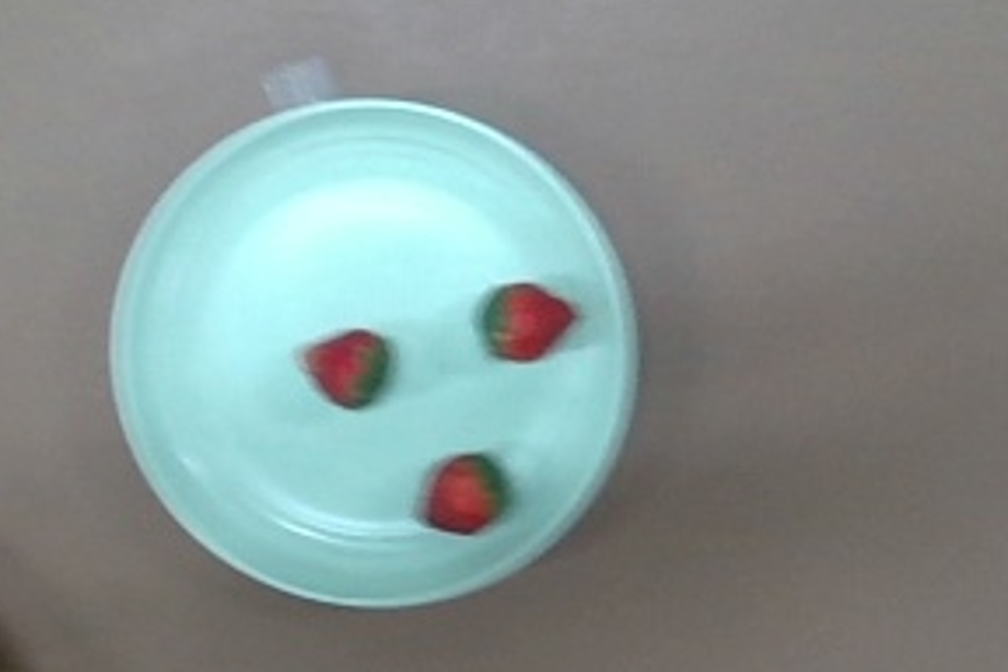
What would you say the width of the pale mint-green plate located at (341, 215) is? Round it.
Around 20 cm
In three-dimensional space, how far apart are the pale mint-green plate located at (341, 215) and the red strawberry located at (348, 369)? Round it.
Around 6 cm
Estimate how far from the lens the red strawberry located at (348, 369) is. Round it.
Around 52 cm
